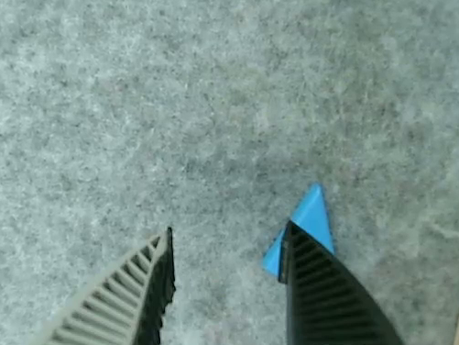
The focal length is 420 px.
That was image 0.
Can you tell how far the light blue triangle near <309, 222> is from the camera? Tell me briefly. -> Around 0.140 m.
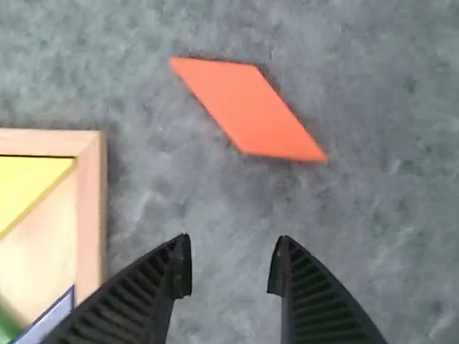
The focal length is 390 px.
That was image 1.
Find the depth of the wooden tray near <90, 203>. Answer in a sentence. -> The camera is 0.162 m from the wooden tray near <90, 203>.
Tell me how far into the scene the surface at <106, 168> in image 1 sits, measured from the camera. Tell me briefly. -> Close to 0.167 m.
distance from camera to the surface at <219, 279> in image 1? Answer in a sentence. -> I'd estimate 0.172 m.
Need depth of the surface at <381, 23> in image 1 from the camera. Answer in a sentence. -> That's 0.171 m.
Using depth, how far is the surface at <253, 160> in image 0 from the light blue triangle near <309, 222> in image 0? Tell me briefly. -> Straight line: 0.028 m.
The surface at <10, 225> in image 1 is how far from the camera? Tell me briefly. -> About 0.164 m from the camera.
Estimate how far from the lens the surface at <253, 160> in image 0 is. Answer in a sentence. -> The surface at <253, 160> in image 0 sits about 0.142 m away.
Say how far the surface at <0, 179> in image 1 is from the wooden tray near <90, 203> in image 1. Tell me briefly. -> Estimated: 0.039 m.
